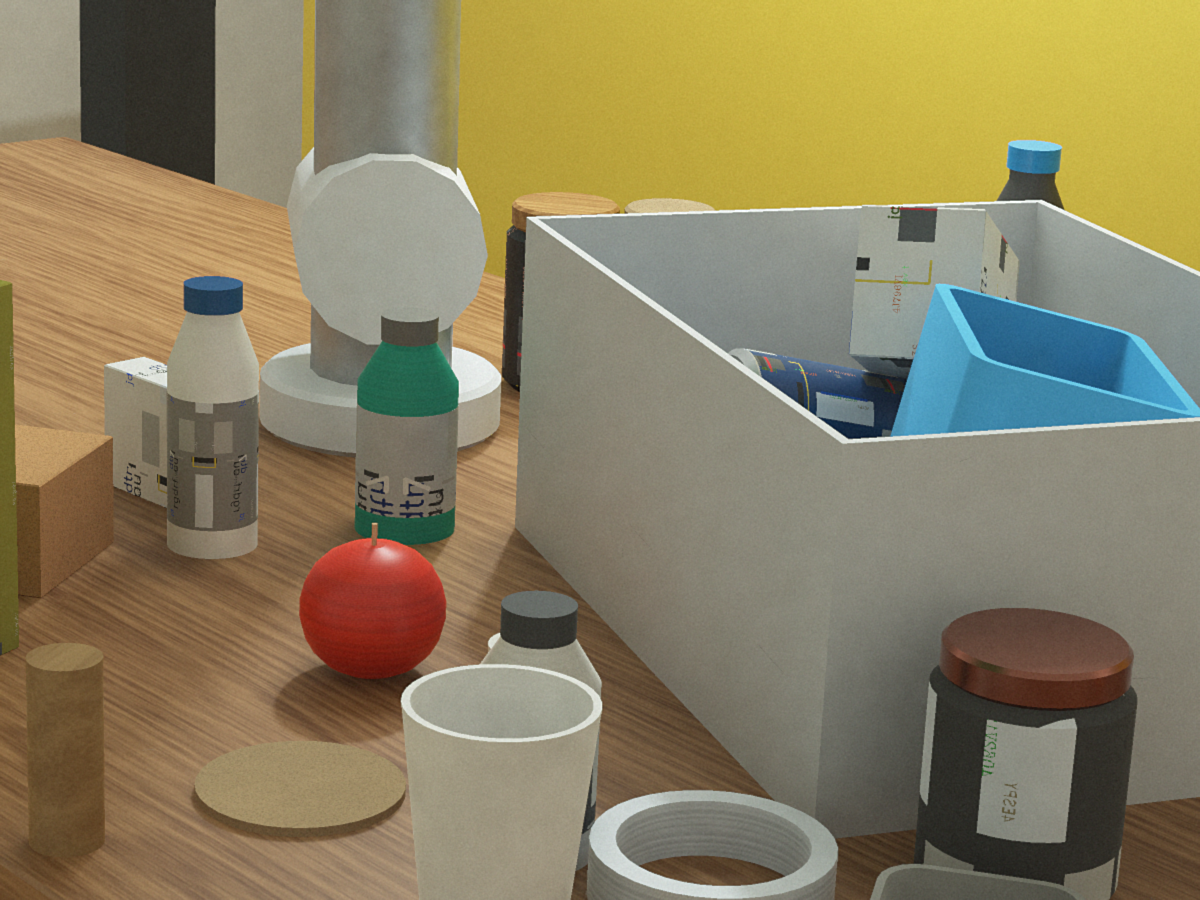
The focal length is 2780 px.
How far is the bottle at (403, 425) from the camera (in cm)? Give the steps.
True span ≈ 5.3 cm
Edge pixels: (356, 424), (457, 427)
Span in pixels = √((457 - 356)² + (427 - 424)²) = 101 px
Depth = focal length × true span / span in pixels = 2780 × 5.3 / 101 = 145.9 cm
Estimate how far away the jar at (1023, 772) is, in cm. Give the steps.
True span ≈ 10.8 cm
Edge pixels: (1012, 876), (1042, 609)
Span in pixels = √((1042 - 1012)² + (876 - 609)²) = 269 px
Depth = focal length × true span / span in pixels = 2780 × 10.8 / 269 = 111.6 cm
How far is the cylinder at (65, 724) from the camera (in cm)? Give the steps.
True span ≈ 8.4 cm
Edge pixels: (64, 643), (67, 856)
Span in pixels = √((67 - 64)² + (856 - 643)²) = 213 px
Depth = focal length × true span / span in pixels = 2780 × 8.4 / 213 = 109.6 cm
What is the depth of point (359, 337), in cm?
158.2
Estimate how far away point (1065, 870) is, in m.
1.061
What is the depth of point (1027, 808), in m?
1.052
